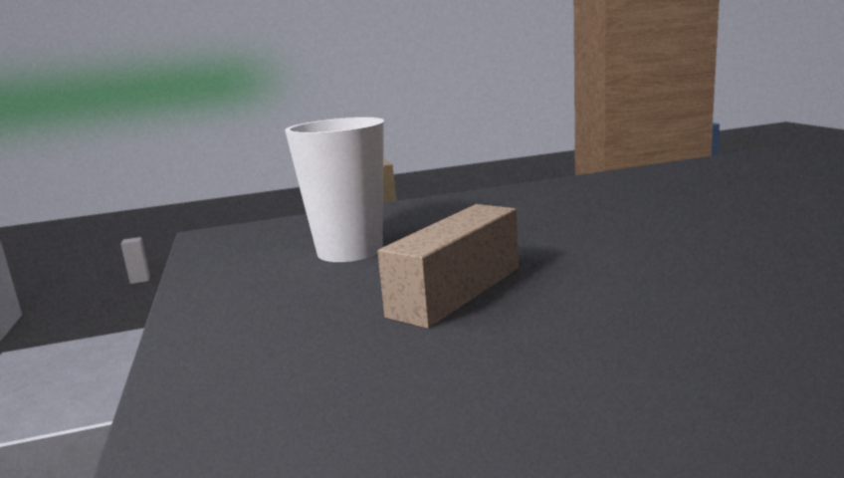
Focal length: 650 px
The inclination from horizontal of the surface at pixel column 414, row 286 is 90°.
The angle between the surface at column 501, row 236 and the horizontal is 90°.
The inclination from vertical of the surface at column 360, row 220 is 6°.
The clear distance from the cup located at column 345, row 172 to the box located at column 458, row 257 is 8 centimeters.
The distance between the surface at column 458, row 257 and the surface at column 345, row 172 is 12 centimeters.
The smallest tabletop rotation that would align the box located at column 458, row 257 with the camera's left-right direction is 53°.
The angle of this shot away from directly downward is 72°.
